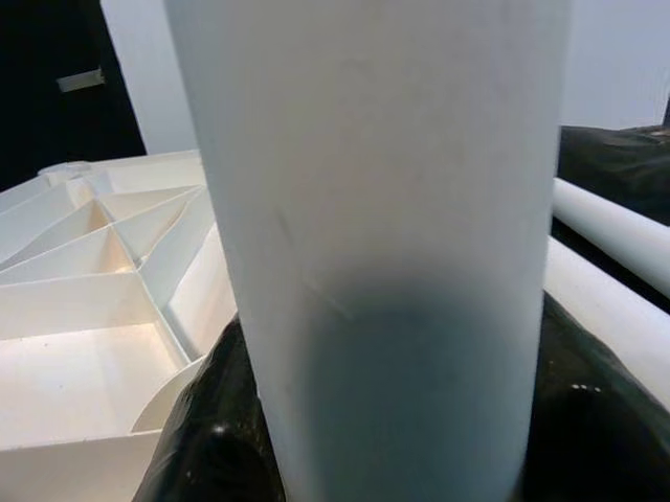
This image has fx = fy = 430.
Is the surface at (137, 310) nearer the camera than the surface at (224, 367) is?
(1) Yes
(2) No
2

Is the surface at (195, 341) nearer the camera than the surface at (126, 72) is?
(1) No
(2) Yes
2

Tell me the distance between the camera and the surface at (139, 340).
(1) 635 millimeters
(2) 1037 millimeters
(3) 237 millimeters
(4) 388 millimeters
3

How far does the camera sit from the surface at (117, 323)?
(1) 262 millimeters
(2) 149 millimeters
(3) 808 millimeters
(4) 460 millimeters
1

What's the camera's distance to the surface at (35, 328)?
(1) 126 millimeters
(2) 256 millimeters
2

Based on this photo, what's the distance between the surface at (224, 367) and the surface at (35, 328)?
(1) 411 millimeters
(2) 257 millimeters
2

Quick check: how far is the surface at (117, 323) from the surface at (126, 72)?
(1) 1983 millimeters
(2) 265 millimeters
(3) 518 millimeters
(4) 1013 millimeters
3

